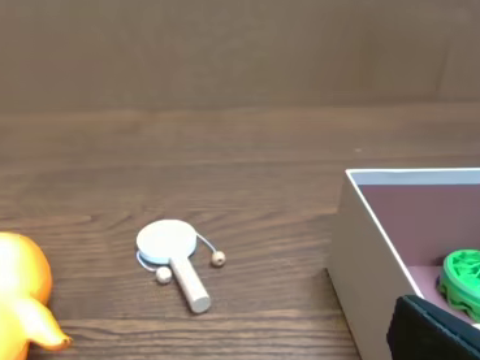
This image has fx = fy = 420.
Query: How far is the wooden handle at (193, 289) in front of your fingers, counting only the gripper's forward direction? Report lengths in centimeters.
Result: 15.8 centimeters
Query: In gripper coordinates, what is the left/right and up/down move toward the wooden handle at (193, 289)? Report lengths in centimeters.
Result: right 0.3 centimeters / down 14.1 centimeters
